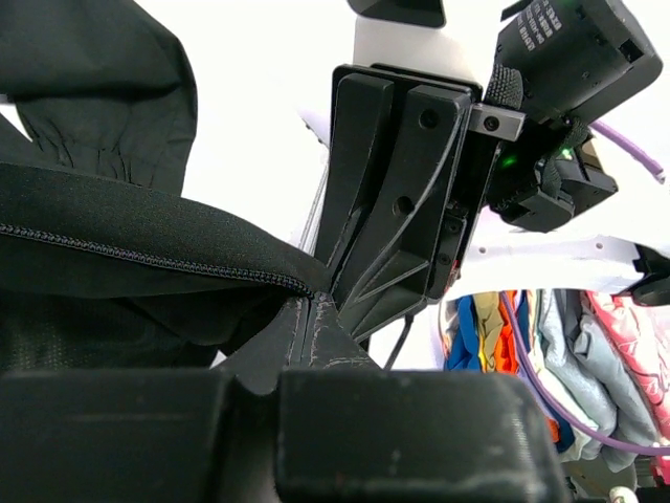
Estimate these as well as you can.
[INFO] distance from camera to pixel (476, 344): 65.7 cm
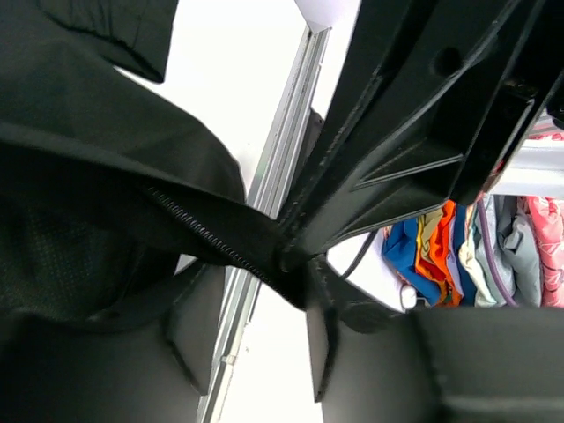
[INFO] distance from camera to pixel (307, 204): 11.5 cm
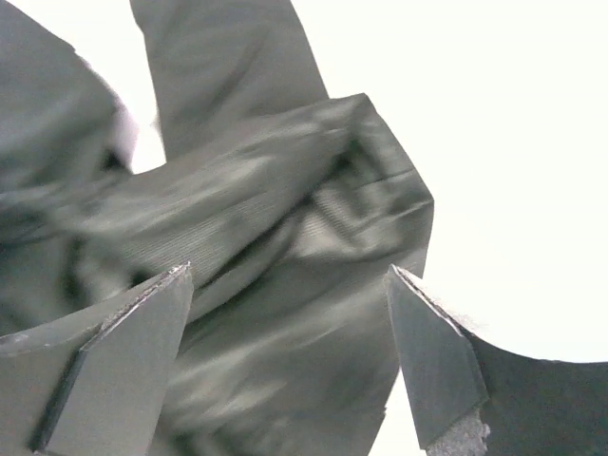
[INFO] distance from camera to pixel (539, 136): 29.5 cm
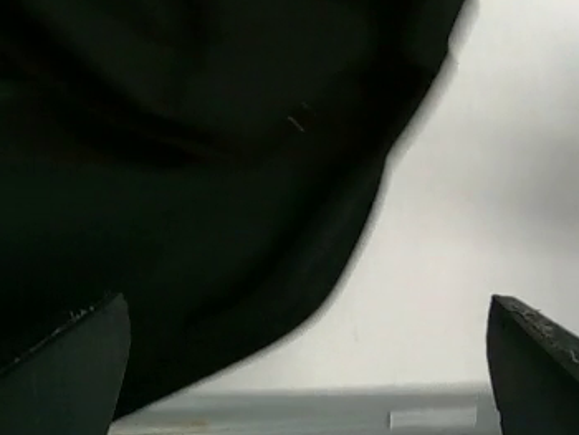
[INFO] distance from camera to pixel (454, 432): 43.6 cm
